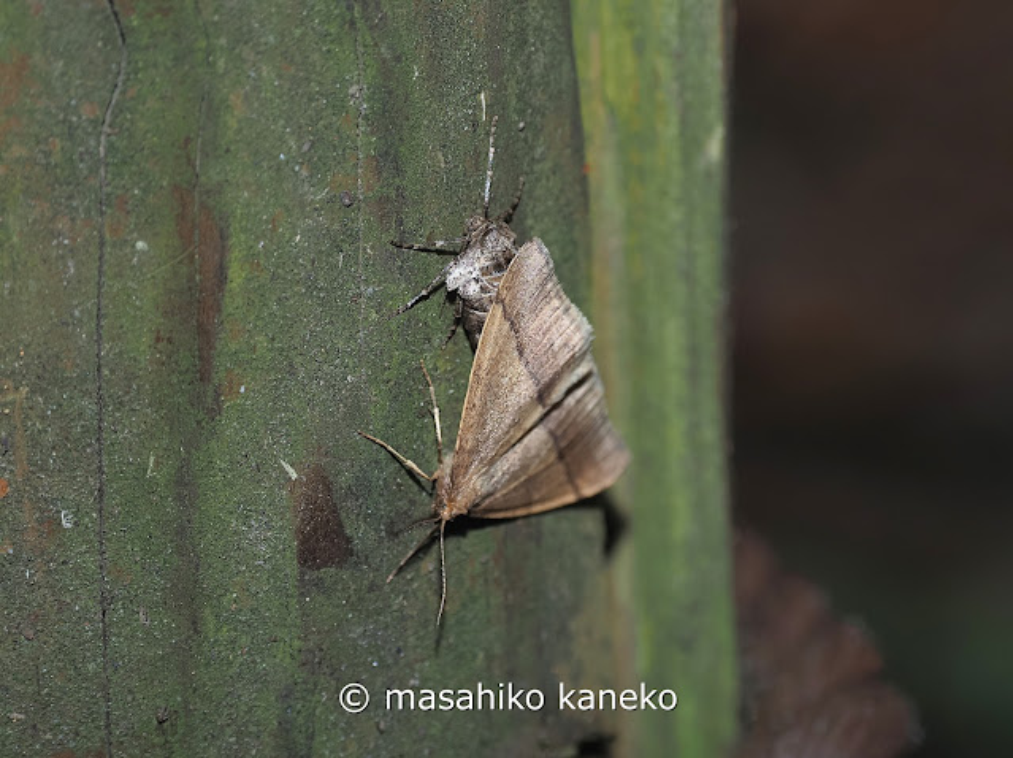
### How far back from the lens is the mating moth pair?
85 millimeters

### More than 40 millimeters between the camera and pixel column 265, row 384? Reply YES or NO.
YES

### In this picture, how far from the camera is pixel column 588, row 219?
86 millimeters

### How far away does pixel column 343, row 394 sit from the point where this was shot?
73 millimeters

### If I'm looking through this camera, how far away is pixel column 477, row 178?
77 millimeters

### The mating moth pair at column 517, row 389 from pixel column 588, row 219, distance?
10 millimeters

